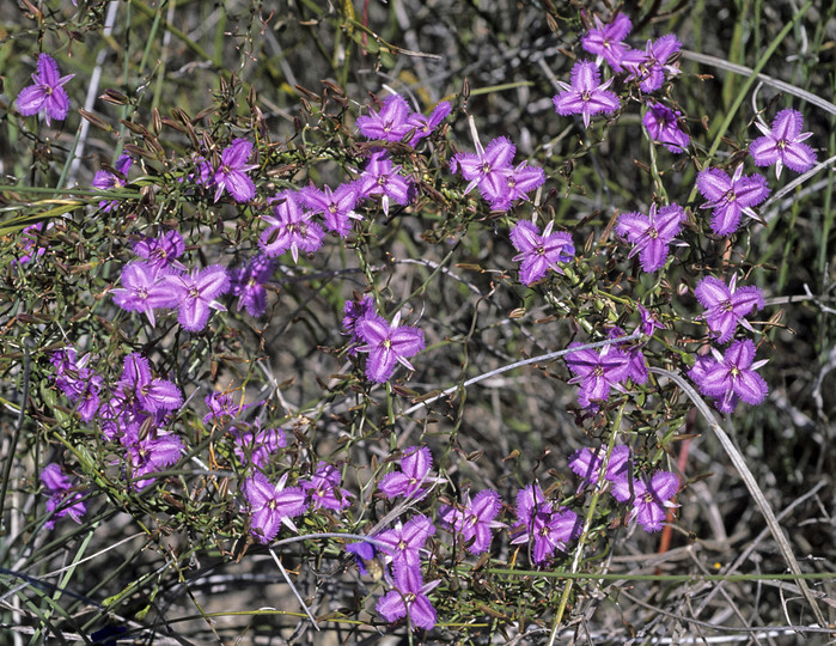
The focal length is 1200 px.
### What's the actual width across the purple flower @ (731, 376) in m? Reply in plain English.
0.030 meters, roughly.

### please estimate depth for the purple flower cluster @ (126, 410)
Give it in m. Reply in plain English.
I'd estimate 0.515 meters.

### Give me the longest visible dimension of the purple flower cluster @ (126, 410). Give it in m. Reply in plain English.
Estimated 0.067 meters.

